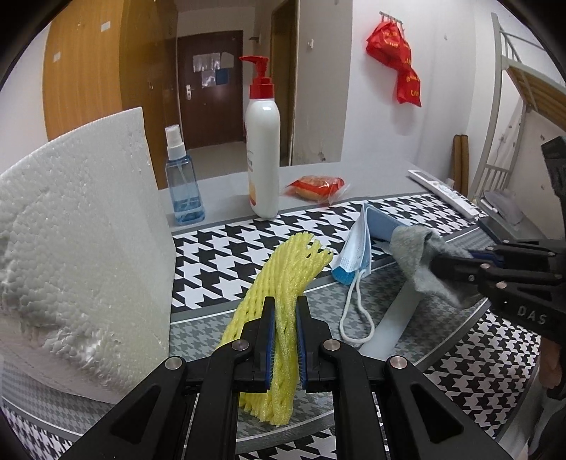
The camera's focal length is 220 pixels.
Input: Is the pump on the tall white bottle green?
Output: No, it's red.
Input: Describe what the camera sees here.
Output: A table with a black-and-white patterned covering holds a yellow cloth, a blue face mask, a spray bottle, a white pump bottle and a small red and orange packet. Black gripper parts reach in from the bottom and the right, and a large white object fills the left side. Behind the table are a dark door, a wooden cabinet, red bags hanging on the wall and part of a bunk bed.
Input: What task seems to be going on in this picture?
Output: Grippers seem to be handling cloths on a table, perhaps to tidy up or wipe it.
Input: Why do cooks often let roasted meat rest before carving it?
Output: Resting helps the meat hold on to more of its juices when it is cut.
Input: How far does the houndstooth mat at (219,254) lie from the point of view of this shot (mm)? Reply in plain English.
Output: The houndstooth mat at (219,254) sits 227 mm from the camera.
